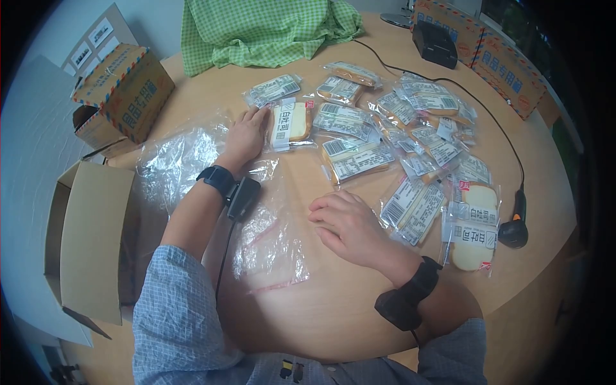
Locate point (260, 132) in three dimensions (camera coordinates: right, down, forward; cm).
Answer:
(-5.5, -12.5, 35.2)

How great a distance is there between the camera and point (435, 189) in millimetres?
260

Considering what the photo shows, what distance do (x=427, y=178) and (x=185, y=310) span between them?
0.36 metres

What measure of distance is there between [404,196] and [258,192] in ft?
0.77

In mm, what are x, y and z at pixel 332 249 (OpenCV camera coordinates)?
(56, 67, 251)

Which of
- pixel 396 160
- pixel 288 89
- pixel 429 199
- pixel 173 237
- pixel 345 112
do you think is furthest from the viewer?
pixel 288 89

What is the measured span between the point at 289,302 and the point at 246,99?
0.43 meters

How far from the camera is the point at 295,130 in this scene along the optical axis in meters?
0.34

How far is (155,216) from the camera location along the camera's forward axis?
1.130 ft

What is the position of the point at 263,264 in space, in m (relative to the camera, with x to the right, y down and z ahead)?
(-0.038, 0.092, 0.265)

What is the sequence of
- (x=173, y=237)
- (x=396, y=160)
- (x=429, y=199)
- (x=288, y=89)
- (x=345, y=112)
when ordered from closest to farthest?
(x=173, y=237), (x=429, y=199), (x=396, y=160), (x=345, y=112), (x=288, y=89)

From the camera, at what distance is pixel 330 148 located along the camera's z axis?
32.0cm

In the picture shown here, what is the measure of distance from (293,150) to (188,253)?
242mm

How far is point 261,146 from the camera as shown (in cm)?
35.1

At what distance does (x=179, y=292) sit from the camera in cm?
17.4

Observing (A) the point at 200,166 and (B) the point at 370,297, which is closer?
(B) the point at 370,297

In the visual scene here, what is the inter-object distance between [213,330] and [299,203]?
223 millimetres

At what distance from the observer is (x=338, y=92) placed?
34.3cm

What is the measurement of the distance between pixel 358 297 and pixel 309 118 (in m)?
0.31

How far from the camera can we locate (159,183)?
35.2cm

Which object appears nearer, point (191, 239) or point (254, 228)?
point (191, 239)

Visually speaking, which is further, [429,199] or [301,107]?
[301,107]

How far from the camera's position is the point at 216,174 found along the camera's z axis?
11.11 inches
